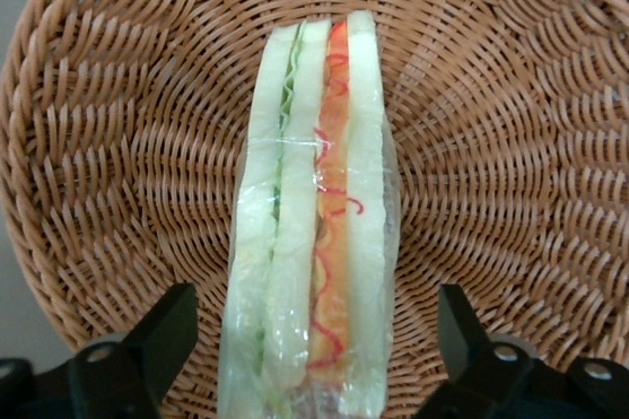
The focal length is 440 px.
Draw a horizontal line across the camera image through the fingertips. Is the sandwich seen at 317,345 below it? yes
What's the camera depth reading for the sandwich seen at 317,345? 12.4 centimetres
